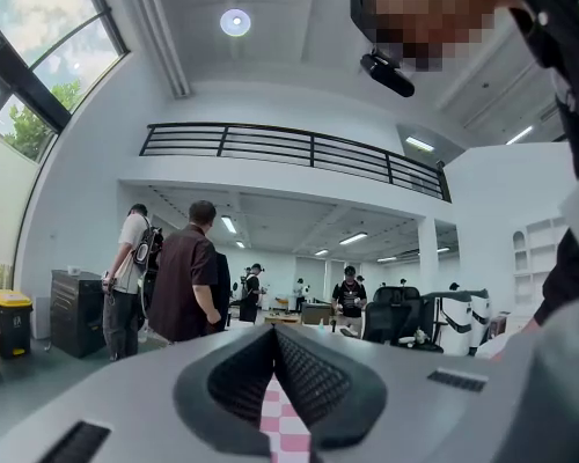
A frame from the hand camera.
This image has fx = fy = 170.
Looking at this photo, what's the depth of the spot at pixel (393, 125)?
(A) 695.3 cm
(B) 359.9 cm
B
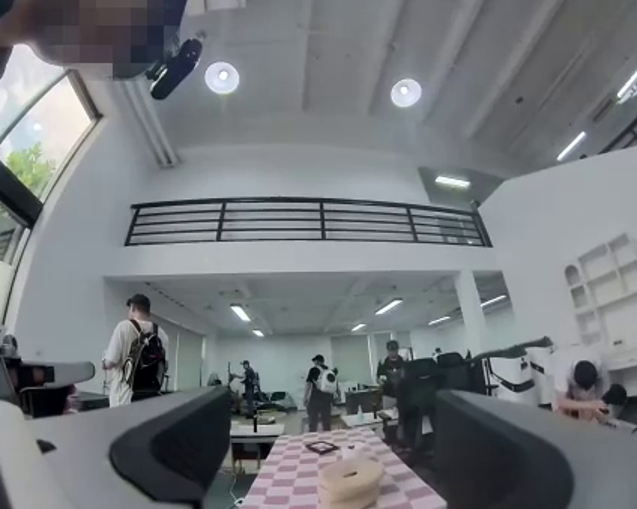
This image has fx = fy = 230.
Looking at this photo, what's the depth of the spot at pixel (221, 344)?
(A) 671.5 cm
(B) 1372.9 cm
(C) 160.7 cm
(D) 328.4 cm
A
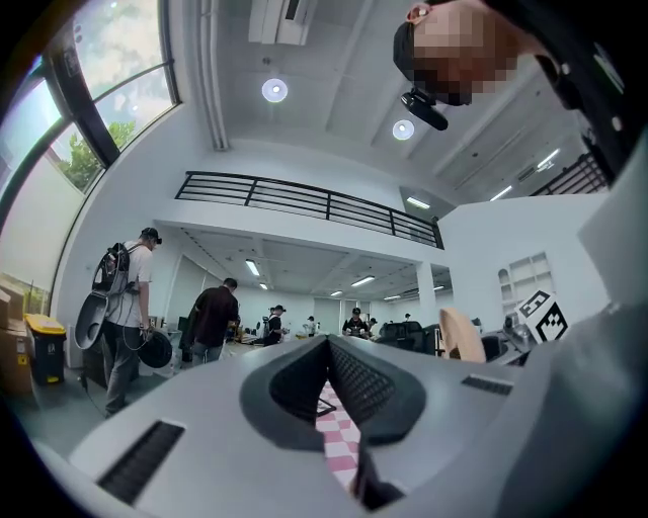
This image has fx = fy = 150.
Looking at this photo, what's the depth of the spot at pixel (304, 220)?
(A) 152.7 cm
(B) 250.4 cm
B
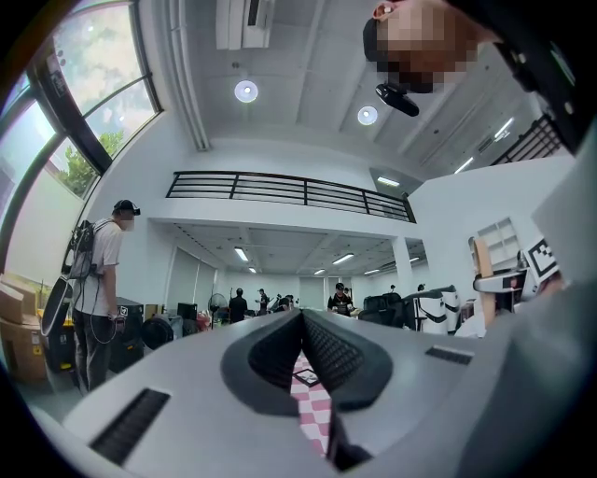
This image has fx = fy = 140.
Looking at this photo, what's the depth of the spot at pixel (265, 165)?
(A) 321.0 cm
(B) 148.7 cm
A
